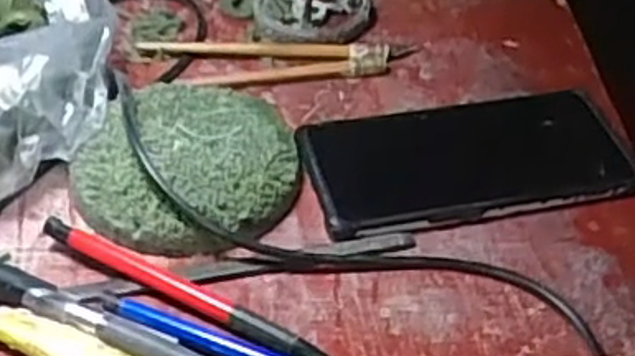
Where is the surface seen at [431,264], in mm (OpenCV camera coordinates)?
(52, 40, 420)

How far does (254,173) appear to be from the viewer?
1.416 feet

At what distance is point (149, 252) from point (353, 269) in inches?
3.63

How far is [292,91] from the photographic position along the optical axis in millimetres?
513

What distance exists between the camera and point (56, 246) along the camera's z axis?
42.1 centimetres

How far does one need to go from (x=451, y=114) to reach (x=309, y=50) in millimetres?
92

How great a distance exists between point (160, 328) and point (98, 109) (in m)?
0.13

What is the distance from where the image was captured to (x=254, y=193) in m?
0.43

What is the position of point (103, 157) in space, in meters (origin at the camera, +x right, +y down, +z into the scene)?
(-0.100, -0.010, 0.440)

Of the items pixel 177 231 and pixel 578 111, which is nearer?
pixel 177 231

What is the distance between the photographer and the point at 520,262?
0.43 m

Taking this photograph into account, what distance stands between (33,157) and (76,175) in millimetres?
21

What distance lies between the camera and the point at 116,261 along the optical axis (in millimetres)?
410

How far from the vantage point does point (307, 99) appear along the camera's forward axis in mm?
509

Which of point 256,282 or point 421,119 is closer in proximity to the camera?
point 256,282

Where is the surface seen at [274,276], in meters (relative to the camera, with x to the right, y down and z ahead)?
(-0.019, 0.044, 0.414)

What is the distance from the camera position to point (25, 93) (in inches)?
16.45

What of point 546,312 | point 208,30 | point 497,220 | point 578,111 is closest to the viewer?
point 546,312

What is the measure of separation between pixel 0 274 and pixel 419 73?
258 millimetres

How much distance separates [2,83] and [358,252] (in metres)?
0.17

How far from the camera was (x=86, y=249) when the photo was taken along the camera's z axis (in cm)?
41.3

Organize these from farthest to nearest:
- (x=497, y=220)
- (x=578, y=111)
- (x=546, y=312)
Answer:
(x=578, y=111) > (x=497, y=220) > (x=546, y=312)
